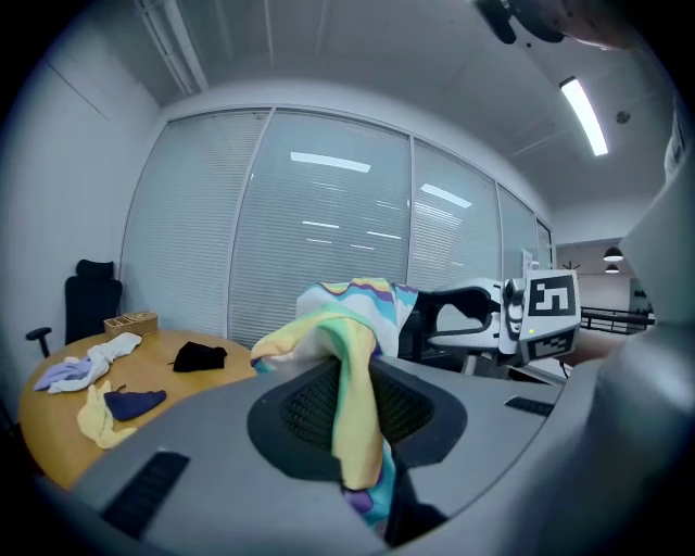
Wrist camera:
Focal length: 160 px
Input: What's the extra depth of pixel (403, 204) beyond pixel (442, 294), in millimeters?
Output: 803
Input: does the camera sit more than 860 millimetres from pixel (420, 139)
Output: Yes
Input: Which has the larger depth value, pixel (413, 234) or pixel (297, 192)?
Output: pixel (413, 234)
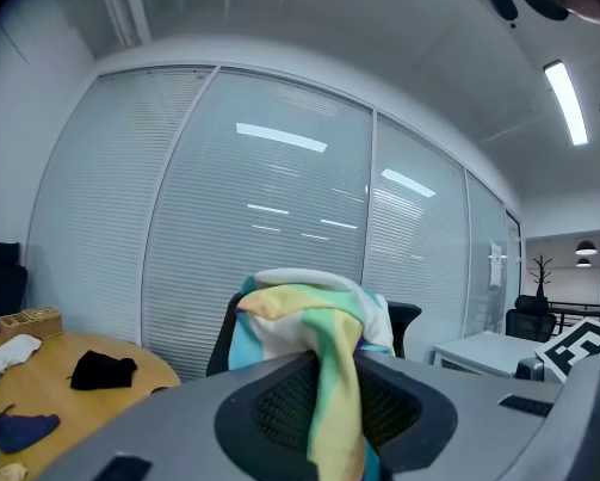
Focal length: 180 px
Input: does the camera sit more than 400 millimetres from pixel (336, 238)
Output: Yes
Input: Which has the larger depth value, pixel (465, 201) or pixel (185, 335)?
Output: pixel (465, 201)
